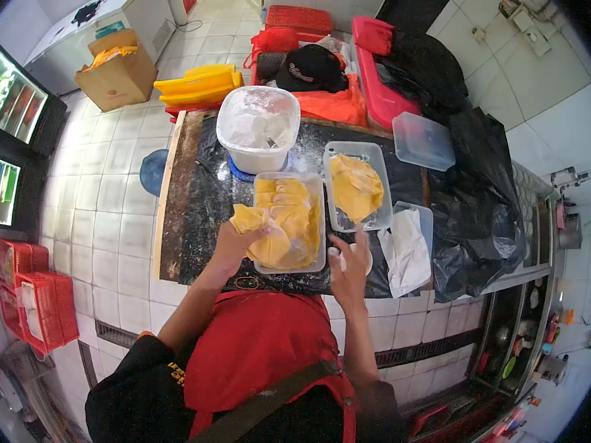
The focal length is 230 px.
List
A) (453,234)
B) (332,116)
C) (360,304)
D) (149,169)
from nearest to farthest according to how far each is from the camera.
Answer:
(360,304), (453,234), (332,116), (149,169)

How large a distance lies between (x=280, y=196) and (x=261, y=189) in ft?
0.167

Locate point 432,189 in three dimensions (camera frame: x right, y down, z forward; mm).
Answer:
(460, -105, 655)

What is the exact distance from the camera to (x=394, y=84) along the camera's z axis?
691mm

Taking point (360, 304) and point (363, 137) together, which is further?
point (363, 137)

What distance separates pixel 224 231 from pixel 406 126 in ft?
2.036

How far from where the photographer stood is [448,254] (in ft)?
2.022

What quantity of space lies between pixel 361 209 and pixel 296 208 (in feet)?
0.635

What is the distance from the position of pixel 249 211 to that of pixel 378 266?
395 millimetres

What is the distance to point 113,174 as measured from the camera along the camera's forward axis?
1.326 m

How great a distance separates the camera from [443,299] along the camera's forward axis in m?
0.623

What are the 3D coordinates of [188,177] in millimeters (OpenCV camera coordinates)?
(-297, -122, 574)

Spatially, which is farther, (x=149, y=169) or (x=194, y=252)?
(x=149, y=169)

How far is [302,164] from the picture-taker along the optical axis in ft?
1.994

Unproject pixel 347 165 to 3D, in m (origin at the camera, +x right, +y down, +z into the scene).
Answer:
(0.145, -0.156, 0.612)

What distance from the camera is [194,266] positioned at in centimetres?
53.8

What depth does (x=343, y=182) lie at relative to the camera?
0.601 metres

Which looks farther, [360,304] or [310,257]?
[310,257]

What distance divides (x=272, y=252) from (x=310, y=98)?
0.623 metres

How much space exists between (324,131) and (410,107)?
385mm

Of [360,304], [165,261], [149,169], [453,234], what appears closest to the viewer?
[360,304]

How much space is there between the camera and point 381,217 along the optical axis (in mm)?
601

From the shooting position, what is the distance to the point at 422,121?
609mm
